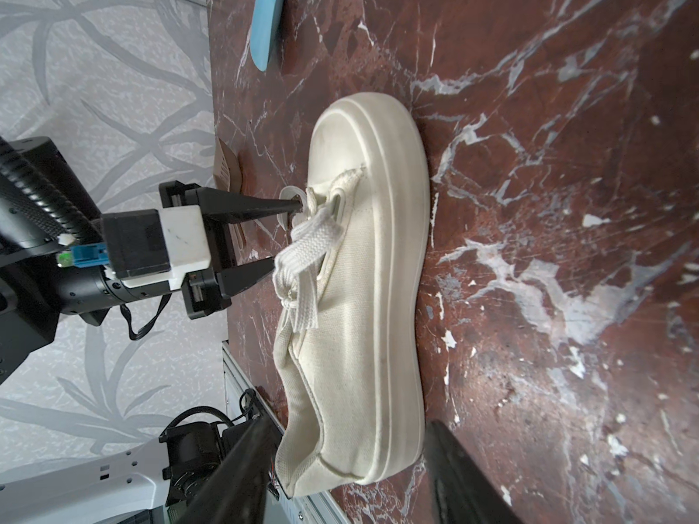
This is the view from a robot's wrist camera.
<question>Looking at this photo, what's the depth of the surface at (x=466, y=271) in centimeters?</question>
<answer>approximately 17.2 centimetres</answer>
<question>Relative to the camera, is the surface at (x=177, y=327) farther off than the surface at (x=234, y=450)? (Y/N)</question>
<answer>Y</answer>
<question>I need to know if the surface at (x=529, y=86) is closer than 32 centimetres to the camera. (Y/N)</question>
<answer>Y</answer>
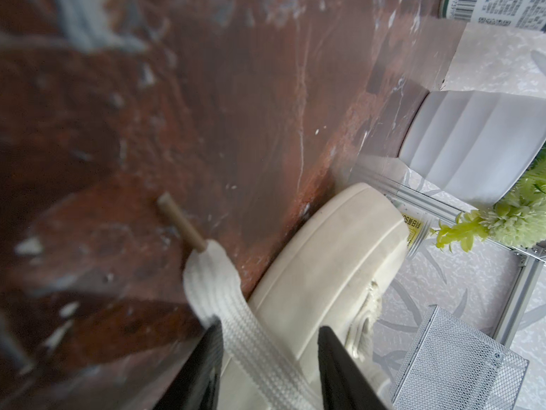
<question>Looking at this photo, what's the depth of the surface at (x=539, y=20) in centimeters?</question>
<answer>approximately 14.2 centimetres</answer>
<question>Relative to the camera, is the surface at (x=197, y=231) farther off than the surface at (x=125, y=198)? (Y/N)</question>
<answer>Y</answer>
<question>I need to know if the surface at (x=314, y=180) is closer than 20 centimetres to the camera. (Y/N)</question>
<answer>Y</answer>
